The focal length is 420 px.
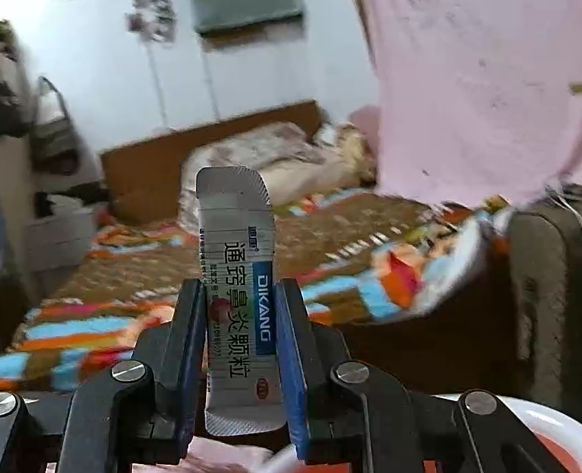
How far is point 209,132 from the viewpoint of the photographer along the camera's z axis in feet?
8.15

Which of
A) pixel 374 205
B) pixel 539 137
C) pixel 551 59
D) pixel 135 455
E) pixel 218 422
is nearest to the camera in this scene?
pixel 135 455

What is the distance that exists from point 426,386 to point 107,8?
2.76 m

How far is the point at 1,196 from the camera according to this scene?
5.822 feet

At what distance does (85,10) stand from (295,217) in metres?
2.00

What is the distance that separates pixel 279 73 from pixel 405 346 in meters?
2.29

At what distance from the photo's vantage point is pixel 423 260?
84.4cm

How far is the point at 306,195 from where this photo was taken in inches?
82.47

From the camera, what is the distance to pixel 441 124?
1.42m

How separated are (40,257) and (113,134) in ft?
3.04

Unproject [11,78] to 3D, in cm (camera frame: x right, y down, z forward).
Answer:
(-168.0, -92.8, 201.7)

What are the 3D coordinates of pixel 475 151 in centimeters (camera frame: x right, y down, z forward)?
(61.2, -25.7, 127.4)

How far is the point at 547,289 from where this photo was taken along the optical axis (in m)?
0.65

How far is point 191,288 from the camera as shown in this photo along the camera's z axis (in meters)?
0.11

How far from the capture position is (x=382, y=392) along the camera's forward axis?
7.8 cm

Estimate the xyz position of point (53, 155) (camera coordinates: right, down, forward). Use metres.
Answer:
(-1.462, -0.479, 2.291)

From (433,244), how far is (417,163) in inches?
30.23

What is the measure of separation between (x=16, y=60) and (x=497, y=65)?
109.57 inches

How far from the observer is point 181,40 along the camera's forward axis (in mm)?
2443

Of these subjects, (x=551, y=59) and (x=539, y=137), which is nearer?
(x=551, y=59)

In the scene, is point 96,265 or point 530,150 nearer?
point 530,150

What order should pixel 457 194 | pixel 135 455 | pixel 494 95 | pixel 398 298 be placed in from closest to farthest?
pixel 135 455
pixel 398 298
pixel 494 95
pixel 457 194

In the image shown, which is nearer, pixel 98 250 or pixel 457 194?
pixel 457 194
